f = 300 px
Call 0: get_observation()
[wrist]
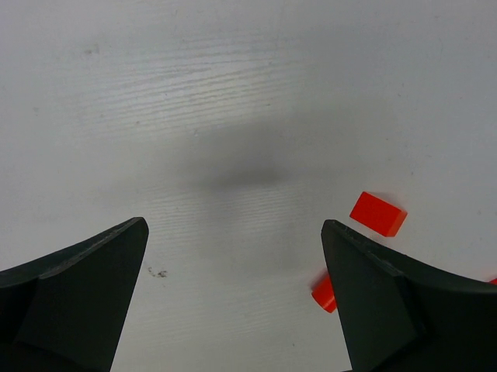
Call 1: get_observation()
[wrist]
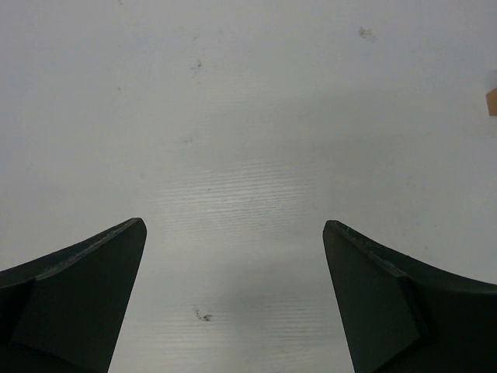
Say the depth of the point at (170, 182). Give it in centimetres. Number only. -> 32.7
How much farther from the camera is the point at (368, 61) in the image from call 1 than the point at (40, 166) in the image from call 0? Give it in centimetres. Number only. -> 10.1
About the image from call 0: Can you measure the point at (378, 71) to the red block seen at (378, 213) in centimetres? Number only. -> 11.4
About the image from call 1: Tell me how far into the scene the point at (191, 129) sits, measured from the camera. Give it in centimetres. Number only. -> 33.5
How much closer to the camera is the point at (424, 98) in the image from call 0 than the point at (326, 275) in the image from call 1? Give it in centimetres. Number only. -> 6.3
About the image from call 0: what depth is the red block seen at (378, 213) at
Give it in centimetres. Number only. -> 25.1
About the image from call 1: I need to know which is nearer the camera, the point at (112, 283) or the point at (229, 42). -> point at (112, 283)
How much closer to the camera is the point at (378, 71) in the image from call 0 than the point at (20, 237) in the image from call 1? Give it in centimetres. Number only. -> 8.9
